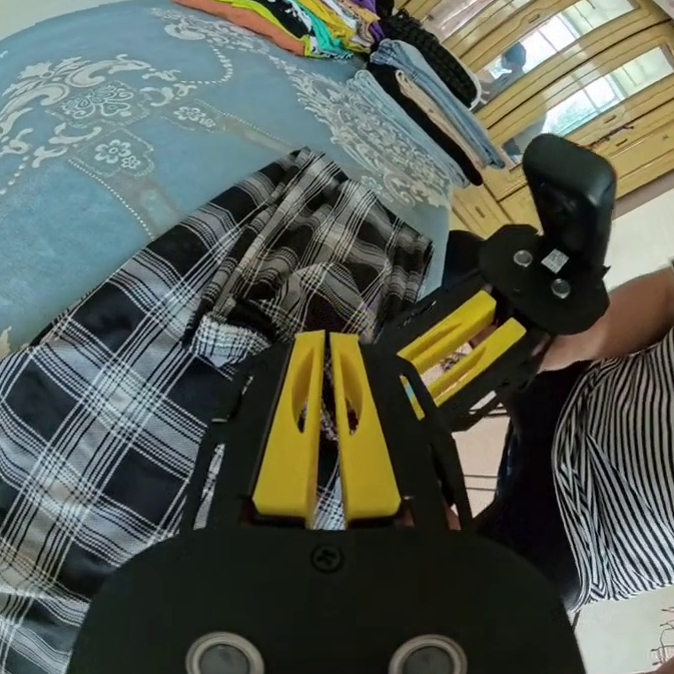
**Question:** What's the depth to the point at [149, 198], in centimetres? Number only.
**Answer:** 24.1

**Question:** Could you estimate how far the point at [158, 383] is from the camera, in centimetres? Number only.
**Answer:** 19.7

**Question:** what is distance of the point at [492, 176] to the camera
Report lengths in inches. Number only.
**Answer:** 63.7

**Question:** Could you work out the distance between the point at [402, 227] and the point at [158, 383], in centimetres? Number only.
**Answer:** 41.0

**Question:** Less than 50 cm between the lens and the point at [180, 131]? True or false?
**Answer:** true

